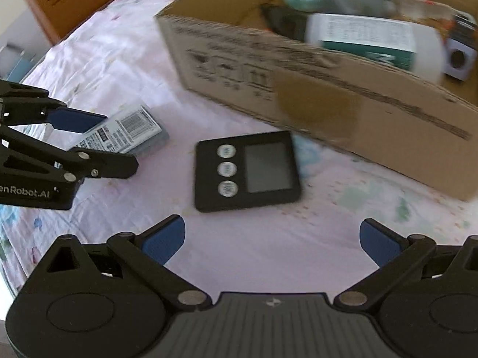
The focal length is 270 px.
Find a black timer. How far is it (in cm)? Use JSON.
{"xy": [246, 171], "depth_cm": 17.3}
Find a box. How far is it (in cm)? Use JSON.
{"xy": [450, 135], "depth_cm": 11.9}
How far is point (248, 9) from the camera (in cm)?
25.3
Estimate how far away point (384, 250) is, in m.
0.103
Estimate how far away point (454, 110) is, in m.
0.107
